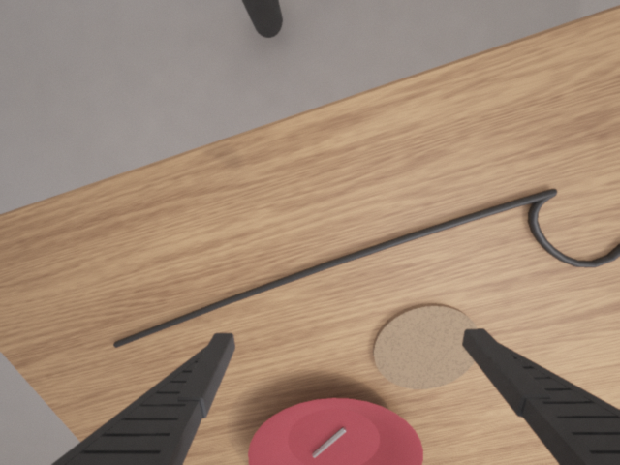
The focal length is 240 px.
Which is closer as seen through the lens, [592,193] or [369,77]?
[592,193]

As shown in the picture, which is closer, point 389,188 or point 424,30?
point 389,188

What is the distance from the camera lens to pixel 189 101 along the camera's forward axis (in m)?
0.805

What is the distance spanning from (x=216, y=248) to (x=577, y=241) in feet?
0.875

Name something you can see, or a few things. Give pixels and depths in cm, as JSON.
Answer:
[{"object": "plate", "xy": [322, 421], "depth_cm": 23.6}, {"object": "coaster", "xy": [423, 346], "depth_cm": 20.6}]

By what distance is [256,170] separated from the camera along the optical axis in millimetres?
165

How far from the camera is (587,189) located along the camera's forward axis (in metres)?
0.167

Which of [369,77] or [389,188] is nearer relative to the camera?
[389,188]

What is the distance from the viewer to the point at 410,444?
225mm

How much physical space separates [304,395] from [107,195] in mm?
235

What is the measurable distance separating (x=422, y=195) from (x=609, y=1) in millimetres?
1155

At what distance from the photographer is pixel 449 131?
15.6 centimetres

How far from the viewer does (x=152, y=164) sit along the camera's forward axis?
166mm

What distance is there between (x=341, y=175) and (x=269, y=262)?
83mm

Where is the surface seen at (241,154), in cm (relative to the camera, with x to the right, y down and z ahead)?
(-4.5, -5.2, 16.2)

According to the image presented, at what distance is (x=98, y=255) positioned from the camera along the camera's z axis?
187mm

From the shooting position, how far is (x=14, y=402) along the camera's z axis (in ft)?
4.139

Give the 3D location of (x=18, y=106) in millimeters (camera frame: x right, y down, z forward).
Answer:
(-973, -423, 816)
